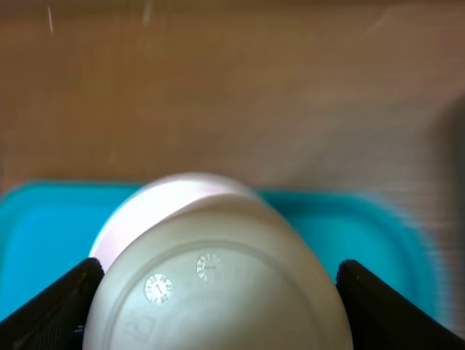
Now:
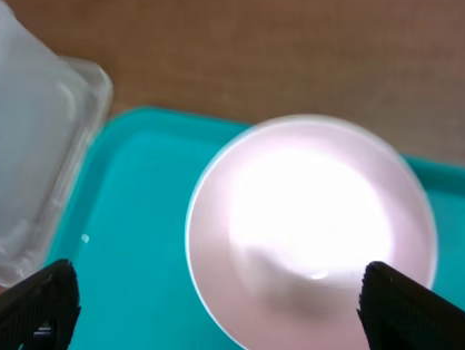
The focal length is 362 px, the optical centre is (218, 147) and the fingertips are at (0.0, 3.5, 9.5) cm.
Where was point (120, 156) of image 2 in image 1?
[15, 236]
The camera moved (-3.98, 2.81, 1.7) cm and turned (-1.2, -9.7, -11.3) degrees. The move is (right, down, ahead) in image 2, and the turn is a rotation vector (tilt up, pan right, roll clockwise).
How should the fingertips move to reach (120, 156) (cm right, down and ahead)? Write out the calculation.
Same point in image 1: (15, 236)
Lens distortion: small
Without the rotation = (15, 236) rotated by (1.2, 9.7, 11.3) degrees = (78, 189)
Parallax in x = 78 - 120 = -42 px
Pixels from centre = 78 - 218 = -140 px
Depth = (focal length * move right - pixels from centre * move ahead) / parallax = (362 * (-3.98) - (-140) * 1.7) / (-42) = (-1440.76 - (-238)) / (-42) = -1202.76 / (-42) = 28.6 cm
Right of the camera = (x - centre x) * depth / focal length = (120 - 218) * 28.6 / 362 = -7.7 cm
Down from the camera = (y - centre y) * depth / focal length = (156 - 147) * 28.6 / 362 = 0.7 cm
Offset = (right, down, depth) - fingertips = (-7.7, 0.7, 28.6) - (0.0, 3.5, 9.5) = (-7.7, -2.8, 19.1) cm
Would the fingertips close on that exact spot? no
